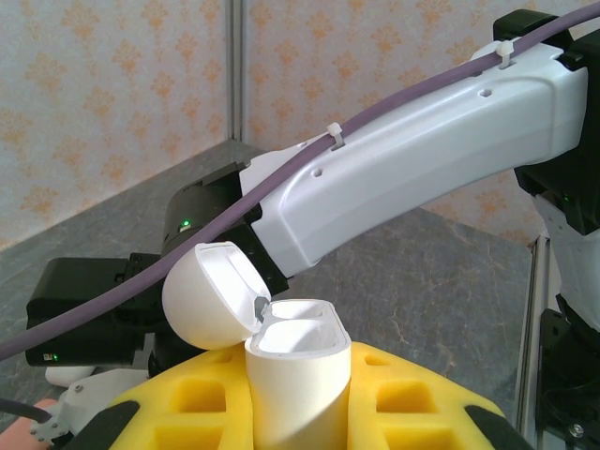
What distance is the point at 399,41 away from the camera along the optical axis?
67.1 centimetres

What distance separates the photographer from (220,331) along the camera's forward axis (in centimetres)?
6.7

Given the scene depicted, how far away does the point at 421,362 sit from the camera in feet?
1.514

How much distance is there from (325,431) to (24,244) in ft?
2.149

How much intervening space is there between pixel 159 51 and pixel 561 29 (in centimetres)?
67.3

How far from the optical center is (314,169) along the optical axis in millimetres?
193

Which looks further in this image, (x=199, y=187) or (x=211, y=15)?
(x=211, y=15)

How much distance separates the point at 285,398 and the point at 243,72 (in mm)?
896

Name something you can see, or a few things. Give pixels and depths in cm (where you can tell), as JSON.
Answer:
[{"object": "purple cable", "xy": [308, 149]}, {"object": "lid", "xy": [212, 295], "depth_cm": 6.5}, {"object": "white charging case", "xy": [298, 366], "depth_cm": 6.3}]

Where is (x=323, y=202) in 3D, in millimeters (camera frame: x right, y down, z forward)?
(15, -12, 191)

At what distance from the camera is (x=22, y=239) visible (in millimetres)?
580

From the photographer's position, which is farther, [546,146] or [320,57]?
[320,57]

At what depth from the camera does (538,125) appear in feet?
0.606

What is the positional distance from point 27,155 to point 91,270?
455 millimetres

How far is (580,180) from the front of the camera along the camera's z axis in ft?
0.684

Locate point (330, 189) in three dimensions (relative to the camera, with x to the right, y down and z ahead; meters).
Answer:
(0.018, -0.018, 0.188)

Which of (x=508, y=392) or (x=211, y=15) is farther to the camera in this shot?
(x=211, y=15)

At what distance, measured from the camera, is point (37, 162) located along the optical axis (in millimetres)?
573
